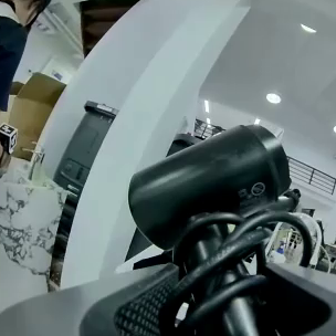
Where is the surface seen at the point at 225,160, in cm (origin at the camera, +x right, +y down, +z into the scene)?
(3.5, -0.5, 9.9)

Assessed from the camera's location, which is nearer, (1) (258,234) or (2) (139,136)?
(1) (258,234)

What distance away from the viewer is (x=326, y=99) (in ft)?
11.545

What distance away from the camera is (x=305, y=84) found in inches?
145.79

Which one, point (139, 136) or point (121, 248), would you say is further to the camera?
point (121, 248)

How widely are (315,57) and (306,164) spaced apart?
3.988m

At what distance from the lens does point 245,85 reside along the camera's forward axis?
525.5cm

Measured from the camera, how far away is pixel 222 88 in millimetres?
5907

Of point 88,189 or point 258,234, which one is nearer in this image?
point 258,234

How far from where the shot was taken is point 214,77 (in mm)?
5739

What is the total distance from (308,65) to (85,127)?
5435mm

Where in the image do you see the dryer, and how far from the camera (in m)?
(212, 175), 0.100 m

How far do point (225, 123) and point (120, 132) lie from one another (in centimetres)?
629.2

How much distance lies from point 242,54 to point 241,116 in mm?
2387

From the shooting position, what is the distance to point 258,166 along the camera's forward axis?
93 millimetres

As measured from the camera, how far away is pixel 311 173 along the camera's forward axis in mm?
4886

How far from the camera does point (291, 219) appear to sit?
0.242 ft

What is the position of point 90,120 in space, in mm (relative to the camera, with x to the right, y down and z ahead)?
(-602, -362, 1289)
